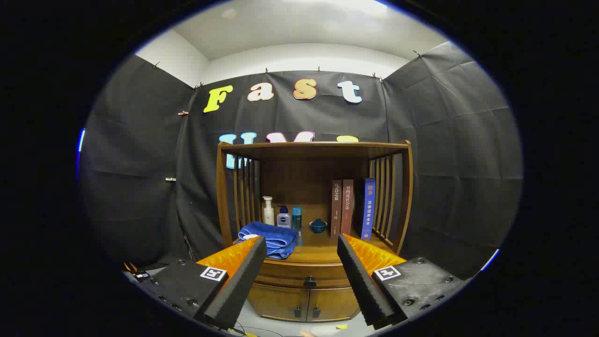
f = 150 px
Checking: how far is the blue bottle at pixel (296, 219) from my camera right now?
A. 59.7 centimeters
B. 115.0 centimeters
A. 59.7 centimeters
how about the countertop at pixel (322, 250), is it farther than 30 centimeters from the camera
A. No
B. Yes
B. Yes
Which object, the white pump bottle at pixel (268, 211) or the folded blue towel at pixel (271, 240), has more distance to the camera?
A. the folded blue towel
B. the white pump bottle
B. the white pump bottle
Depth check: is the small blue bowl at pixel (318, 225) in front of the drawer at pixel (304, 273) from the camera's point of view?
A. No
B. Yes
A. No
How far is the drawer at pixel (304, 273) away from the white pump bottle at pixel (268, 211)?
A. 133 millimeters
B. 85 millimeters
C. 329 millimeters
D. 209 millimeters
C. 329 millimeters
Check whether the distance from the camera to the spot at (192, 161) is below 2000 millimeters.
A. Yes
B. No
A. Yes
